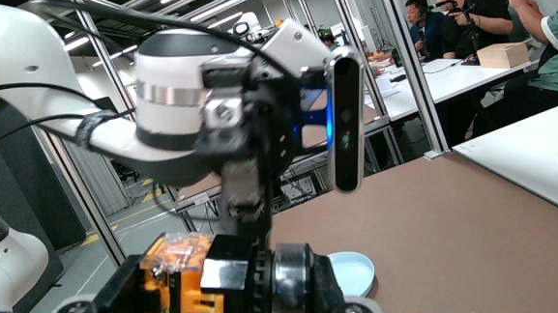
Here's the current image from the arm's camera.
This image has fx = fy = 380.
Pushing it away from the image centre, which direction does the box @ (498,55) go: right or left? Format: JSON
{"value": "right"}
Is a left pan the correct fix for the box @ (498,55) being off-centre? Format: JSON
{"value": "no"}
